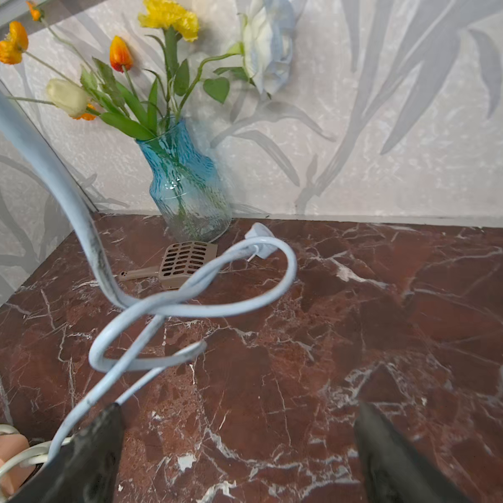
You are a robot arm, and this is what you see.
How far are the fingers' ends from the vase?
A. 41.1 cm B. 65.1 cm C. 163.2 cm D. 103.0 cm
A. 41.1 cm
Left or right: where is the slotted scoop relative to the jaws?
A. left B. right
A. left
Tell me whether the jaws would still fall short of the slotted scoop once pushed 94 cm along their axis.
A. Yes B. No
B. No
